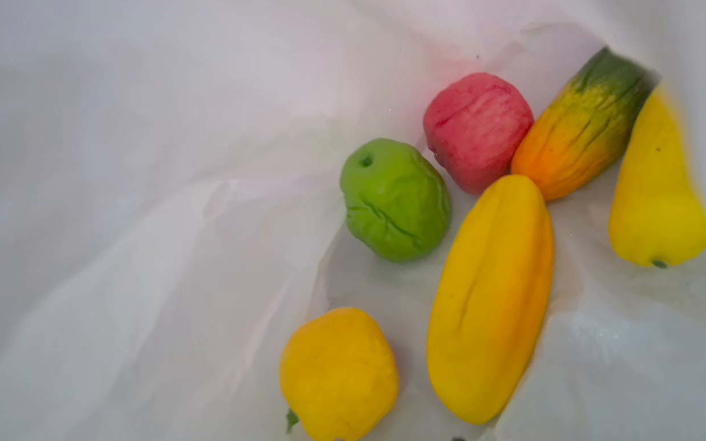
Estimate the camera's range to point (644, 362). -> around 0.165 m
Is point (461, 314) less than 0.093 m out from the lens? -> no
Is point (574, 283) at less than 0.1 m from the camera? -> no
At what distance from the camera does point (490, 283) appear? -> around 0.195 m
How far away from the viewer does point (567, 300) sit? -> around 0.201 m
